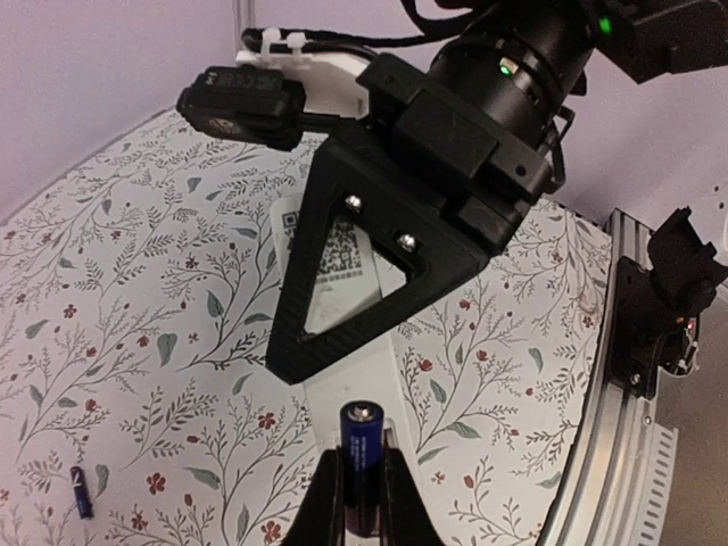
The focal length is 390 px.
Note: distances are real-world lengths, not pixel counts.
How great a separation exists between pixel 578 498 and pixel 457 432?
0.425ft

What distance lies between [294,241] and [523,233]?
15.63 inches

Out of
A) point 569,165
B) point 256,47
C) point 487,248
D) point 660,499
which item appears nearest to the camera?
point 487,248

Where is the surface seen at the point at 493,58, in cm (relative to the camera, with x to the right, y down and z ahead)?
(5.1, -8.0, 12.9)

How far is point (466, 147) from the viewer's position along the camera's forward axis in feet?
0.33

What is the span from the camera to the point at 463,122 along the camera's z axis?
10.1 cm

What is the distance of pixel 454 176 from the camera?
106 mm

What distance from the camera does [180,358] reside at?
0.31 metres

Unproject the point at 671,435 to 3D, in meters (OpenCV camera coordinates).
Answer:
(0.328, 0.177, 0.293)

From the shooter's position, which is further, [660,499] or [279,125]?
[660,499]

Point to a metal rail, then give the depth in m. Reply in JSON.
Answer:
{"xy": [586, 438], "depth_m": 0.294}

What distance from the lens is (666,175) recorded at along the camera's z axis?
0.44 metres

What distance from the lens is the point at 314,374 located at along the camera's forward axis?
12.9 cm

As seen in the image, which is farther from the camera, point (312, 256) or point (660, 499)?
point (660, 499)

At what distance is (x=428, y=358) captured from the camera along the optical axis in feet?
1.10

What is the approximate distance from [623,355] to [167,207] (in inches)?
21.24

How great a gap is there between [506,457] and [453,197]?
0.26 m

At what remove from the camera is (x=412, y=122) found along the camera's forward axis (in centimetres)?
10.3

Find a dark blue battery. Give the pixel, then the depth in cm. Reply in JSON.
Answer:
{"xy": [364, 462], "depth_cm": 8.5}
